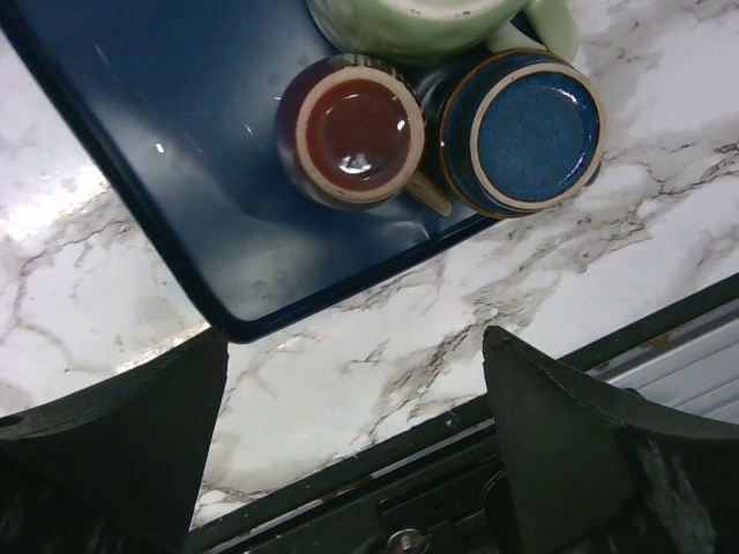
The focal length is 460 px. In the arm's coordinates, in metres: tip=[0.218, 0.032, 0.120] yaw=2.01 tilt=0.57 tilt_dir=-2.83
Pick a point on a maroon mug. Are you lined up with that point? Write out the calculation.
Maroon mug: pixel (350, 132)
Spot straight below the gripper: (345, 258)
Offset right in the picture: about 0.002 m
Offset up in the picture: about 0.064 m
Picture right, in the arm's axes = (cos(yaw), sin(yaw)) = (cos(2.01), sin(2.01)) = (-0.425, 0.905)
Picture up, in the arm's axes = (-sin(yaw), cos(yaw)) = (-0.905, -0.425)
Move = offset right * picture right + offset up * picture up = 0.002 * (-0.425, 0.905) + 0.064 * (-0.905, -0.425) = (-0.059, -0.025) m
Goal = tip + move = (0.218, 0.032) + (-0.059, -0.025) = (0.159, 0.007) m
Length of the move = sqrt((-0.059)^2 + (-0.025)^2) = 0.064 m
Lined up (within 0.02 m)? 0.064 >= 0.02, so no
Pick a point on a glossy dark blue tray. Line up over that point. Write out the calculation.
Glossy dark blue tray: pixel (168, 87)
Spot straight below the gripper: (345, 258)
Offset right in the picture: about -0.081 m
Offset up in the picture: about 0.087 m
Picture right, in the arm's axes = (cos(yaw), sin(yaw)) = (cos(2.01), sin(2.01)) = (-0.425, 0.905)
Picture up, in the arm's axes = (-sin(yaw), cos(yaw)) = (-0.905, -0.425)
Move = offset right * picture right + offset up * picture up = -0.081 * (-0.425, 0.905) + 0.087 * (-0.905, -0.425) = (-0.044, -0.110) m
Goal = tip + move = (0.218, 0.032) + (-0.044, -0.110) = (0.174, -0.078) m
Length of the move = sqrt((-0.044)^2 + (-0.110)^2) = 0.118 m
Lined up before the move (within 0.02 m)? 0.118 >= 0.02, so no
